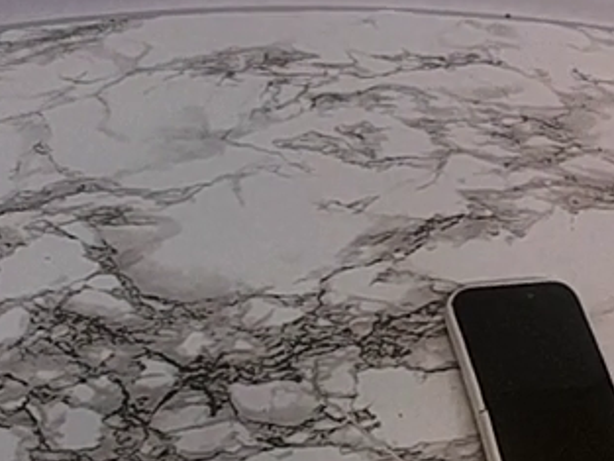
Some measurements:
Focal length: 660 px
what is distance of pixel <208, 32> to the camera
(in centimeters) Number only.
48.4

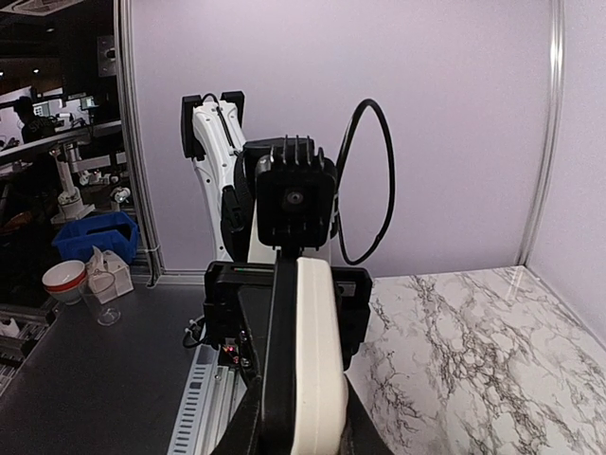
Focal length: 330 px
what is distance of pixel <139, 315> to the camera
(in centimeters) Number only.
63.8

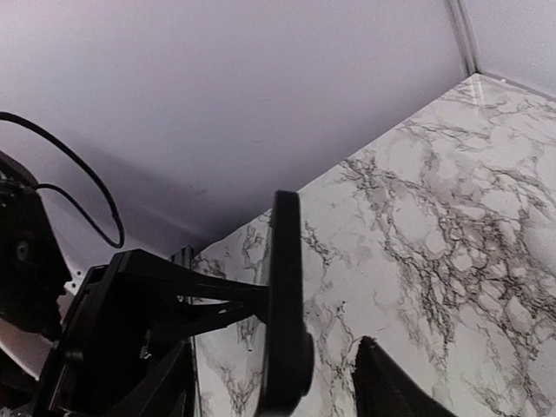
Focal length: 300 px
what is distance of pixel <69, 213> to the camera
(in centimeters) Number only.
49.6

